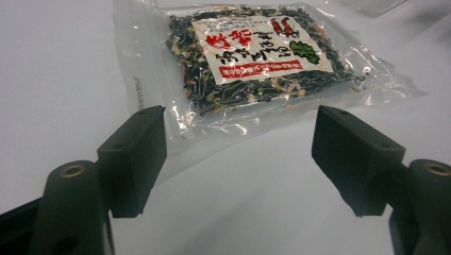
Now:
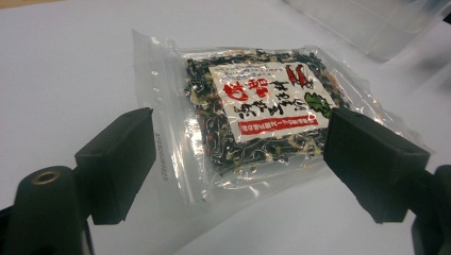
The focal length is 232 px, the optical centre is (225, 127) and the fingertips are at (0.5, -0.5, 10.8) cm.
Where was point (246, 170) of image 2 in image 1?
[227, 111]
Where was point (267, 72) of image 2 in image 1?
[251, 24]
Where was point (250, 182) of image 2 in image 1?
[231, 121]
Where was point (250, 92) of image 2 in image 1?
[233, 42]
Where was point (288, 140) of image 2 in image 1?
[271, 83]
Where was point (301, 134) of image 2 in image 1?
[285, 77]
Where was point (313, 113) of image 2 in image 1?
[298, 58]
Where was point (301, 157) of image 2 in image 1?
[284, 98]
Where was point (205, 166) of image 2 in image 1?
[185, 107]
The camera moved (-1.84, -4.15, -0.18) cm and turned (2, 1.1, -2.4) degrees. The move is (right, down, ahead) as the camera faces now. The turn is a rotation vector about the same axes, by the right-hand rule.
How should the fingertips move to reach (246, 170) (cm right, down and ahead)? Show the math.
Same point in image 1: (227, 111)
Lens distortion: small
Corrected for the turn = (227, 111) rotated by (-2, -1.1, 2.4) degrees = (223, 119)
Parallax in y = 119 - 170 = -51 px
Pixels from centre = 119 - 127 = -8 px
Depth = (focal length · move down - pixels from centre · move ahead) / parallax = (232 · (-4.15) - (-8) · (-0.18)) / (-51) = (-962.8 - 1.44) / (-51) = -964.24 / (-51) = 18.9 cm
Right of the camera = (x - centre x) · depth / focal length = (246 - 225) · 18.9 / 232 = 1.7 cm
Down from the camera = (y - centre y) · depth / focal length = (170 - 127) · 18.9 / 232 = 3.5 cm
Offset = (right, down, depth) - fingertips = (1.7, 3.5, 18.9) - (0.5, -0.5, 10.8) = (1.2, 4.0, 8.1) cm
Would the fingertips close on that exact spot? no
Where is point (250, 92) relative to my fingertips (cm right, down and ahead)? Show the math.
Same point in image 1: (233, 42)
Lens distortion: small
Corrected for the turn = (233, 42) rotated by (-2, -1.1, 2.4) degrees = (232, 51)
Parallax in y = 51 - 92 = -41 px
Pixels from centre = 51 - 127 = -76 px
Depth = (focal length · move down - pixels from centre · move ahead) / parallax = (232 · (-4.15) - (-76) · (-0.18)) / (-41) = (-962.8 - 13.68) / (-41) = -976.48 / (-41) = 23.8 cm
Right of the camera = (x - centre x) · depth / focal length = (250 - 225) · 23.8 / 232 = 2.6 cm
Down from the camera = (y - centre y) · depth / focal length = (92 - 127) · 23.8 / 232 = -3.6 cm
Offset = (right, down, depth) - fingertips = (2.6, -3.6, 23.8) - (0.5, -0.5, 10.8) = (2.1, -3.1, 13.0) cm
Would the fingertips close on that exact spot? no
